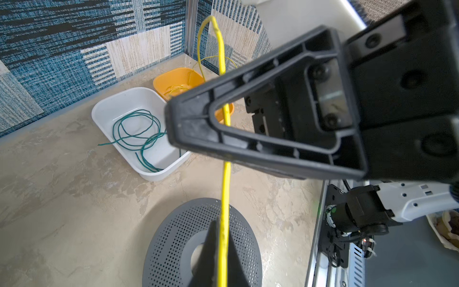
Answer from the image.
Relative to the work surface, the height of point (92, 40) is 0.117 m.
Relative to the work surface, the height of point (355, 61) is 0.374 m.
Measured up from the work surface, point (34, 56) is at 0.117 m.
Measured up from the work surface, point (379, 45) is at 0.382 m.
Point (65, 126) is 0.000 m above the work surface.
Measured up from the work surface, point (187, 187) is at 0.000 m.
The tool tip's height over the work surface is 0.296 m.
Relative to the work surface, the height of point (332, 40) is 0.378 m.
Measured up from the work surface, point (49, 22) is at 0.172 m.
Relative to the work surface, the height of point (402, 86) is 0.377 m.
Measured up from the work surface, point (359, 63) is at 0.374 m.
